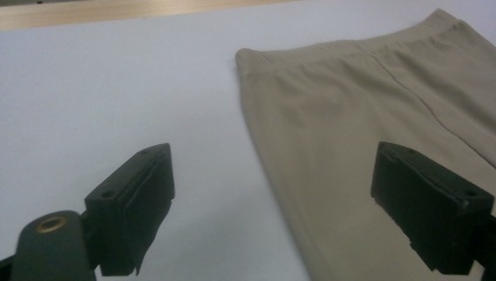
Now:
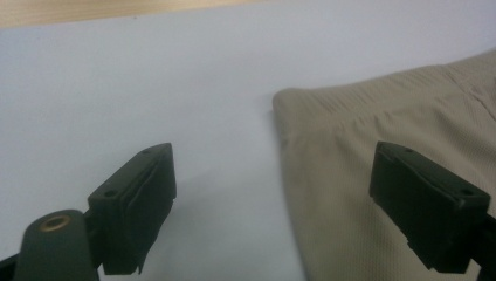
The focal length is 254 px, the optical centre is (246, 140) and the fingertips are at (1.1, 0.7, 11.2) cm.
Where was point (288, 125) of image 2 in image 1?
[243, 67]
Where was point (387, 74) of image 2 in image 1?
[312, 44]
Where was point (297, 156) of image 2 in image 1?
[250, 86]
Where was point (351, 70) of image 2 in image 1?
[288, 41]
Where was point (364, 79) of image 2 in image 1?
[296, 47]
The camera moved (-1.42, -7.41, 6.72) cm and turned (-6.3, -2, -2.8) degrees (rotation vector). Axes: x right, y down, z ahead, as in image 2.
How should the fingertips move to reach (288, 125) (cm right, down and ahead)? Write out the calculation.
Same point in image 1: (243, 67)
Lens distortion: small
Without the rotation = (243, 67) rotated by (6.3, 2, 2.8) degrees = (256, 36)
Shift in y = 36 − 125 = -89 px
Pixels from centre = 36 − 140 = -104 px
Depth = (focal length × move down − pixels from centre × move ahead) ÷ shift = (254 × (-7.41) − (-104) × 6.72) ÷ (-89) = (-1882.14 − (-698.88)) ÷ (-89) = -1183.26 ÷ (-89) = 13.3 cm
Right of the camera = (x − centre x) × depth ÷ focal length = (288 − 246) × 13.3 ÷ 254 = 2.2 cm
Down from the camera = (y − centre y) × depth ÷ focal length = (125 − 140) × 13.3 ÷ 254 = -0.8 cm
Offset = (right, down, depth) − fingertips = (2.2, -0.8, 13.3) − (1.1, 0.7, 11.2) = (1.1, -1.5, 2.1) cm
Between the fingers? no
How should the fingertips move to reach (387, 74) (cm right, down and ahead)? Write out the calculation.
Same point in image 1: (312, 44)
Lens distortion: small
Without the rotation = (312, 44) rotated by (6.3, 2, 2.8) degrees = (331, 13)
Shift in y = 13 − 74 = -61 px
Pixels from centre = 13 − 140 = -127 px
Depth = (focal length × move down − pixels from centre × move ahead) ÷ shift = (254 × (-7.41) − (-127) × 6.72) ÷ (-61) = (-1882.14 − (-853.44)) ÷ (-61) = -1028.7 ÷ (-61) = 16.9 cm
Right of the camera = (x − centre x) × depth ÷ focal length = (387 − 246) × 16.9 ÷ 254 = 9.4 cm
Down from the camera = (y − centre y) × depth ÷ focal length = (74 − 140) × 16.9 ÷ 254 = -4.4 cm
Offset = (right, down, depth) − fingertips = (9.4, -4.4, 16.9) − (1.1, 0.7, 11.2) = (8.3, -5.1, 5.7) cm
Between the fingers? no
